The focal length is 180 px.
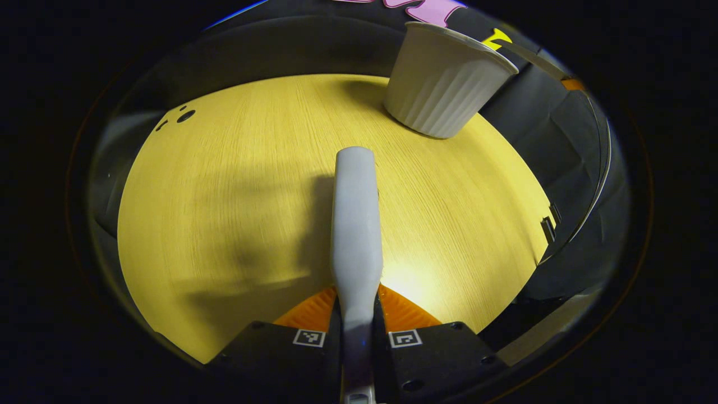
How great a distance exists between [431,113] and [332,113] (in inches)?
6.66

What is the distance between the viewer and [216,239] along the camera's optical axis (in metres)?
0.144

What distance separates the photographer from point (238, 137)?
0.203 meters

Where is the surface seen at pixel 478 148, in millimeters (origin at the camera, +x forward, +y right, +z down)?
(334, 282, -150)

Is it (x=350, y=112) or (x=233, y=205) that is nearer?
(x=233, y=205)

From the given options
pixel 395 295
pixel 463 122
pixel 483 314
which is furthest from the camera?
pixel 463 122

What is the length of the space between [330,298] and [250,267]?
0.091m

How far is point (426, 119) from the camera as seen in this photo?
26.4 centimetres

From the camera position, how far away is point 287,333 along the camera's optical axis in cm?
6.2

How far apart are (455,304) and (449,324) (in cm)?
14.0

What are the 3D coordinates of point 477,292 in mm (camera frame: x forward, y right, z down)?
(178, 164, 136)

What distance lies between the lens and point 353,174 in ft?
0.458

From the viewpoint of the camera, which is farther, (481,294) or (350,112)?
(350,112)

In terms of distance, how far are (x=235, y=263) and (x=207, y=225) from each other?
0.061 meters

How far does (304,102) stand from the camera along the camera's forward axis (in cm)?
27.0

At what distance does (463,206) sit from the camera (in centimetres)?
23.7

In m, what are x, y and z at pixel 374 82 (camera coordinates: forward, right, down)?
(0.385, 0.045, -0.383)

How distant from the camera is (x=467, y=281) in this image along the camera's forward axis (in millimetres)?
183

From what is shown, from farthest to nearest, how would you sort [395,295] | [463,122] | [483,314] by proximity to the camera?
[463,122], [483,314], [395,295]

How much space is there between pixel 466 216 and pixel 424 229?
0.084 meters

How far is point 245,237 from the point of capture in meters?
0.155
